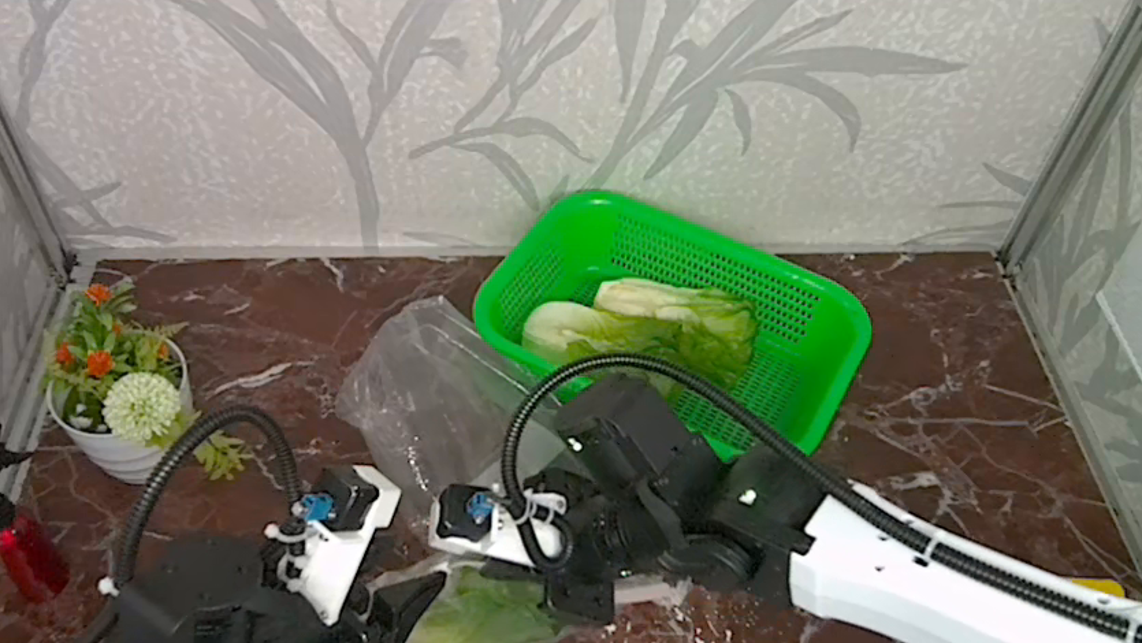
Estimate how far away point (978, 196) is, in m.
1.212
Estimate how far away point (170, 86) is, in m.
1.085
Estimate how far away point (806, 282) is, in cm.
107.8
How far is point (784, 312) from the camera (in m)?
1.116
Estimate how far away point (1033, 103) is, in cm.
111.4
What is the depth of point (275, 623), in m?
0.601
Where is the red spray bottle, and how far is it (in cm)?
(36, 568), 91.6 cm
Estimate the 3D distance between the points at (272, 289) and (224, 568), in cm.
70.9
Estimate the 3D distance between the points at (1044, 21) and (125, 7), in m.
0.936
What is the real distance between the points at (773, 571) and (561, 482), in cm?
19.3
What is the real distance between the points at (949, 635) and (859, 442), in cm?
59.4
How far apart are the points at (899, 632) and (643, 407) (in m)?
0.181
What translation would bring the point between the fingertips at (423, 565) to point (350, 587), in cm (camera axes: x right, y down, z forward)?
-3.7, -0.8, -9.8
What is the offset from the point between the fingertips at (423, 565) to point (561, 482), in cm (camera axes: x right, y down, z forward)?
9.7, -5.9, -0.2
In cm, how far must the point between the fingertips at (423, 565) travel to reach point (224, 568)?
19.9
